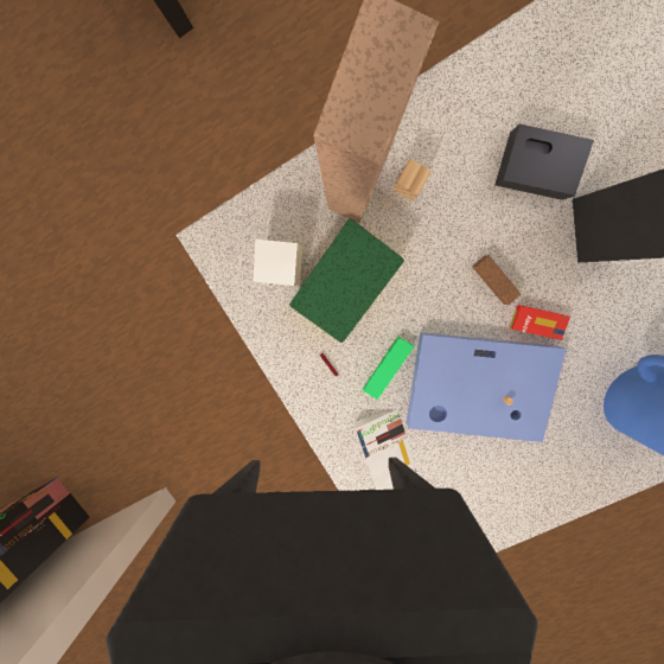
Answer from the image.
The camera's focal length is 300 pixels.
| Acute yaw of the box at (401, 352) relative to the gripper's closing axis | 58 deg |
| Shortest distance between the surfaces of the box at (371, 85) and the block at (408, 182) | 1.7 cm |
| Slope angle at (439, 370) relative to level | 0 deg |
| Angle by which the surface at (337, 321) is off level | 0 deg |
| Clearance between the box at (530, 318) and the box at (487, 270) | 1.0 cm |
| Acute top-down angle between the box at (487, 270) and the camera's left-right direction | 47 deg |
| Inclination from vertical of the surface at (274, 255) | 90 deg |
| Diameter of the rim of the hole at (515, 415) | 1.2 cm |
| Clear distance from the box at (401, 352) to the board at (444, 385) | 0.5 cm |
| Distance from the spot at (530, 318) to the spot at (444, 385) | 11.1 cm |
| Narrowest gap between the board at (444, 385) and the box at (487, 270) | 3.8 cm |
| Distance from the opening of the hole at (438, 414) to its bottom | 1.0 cm |
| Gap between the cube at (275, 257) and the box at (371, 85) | 4.5 cm |
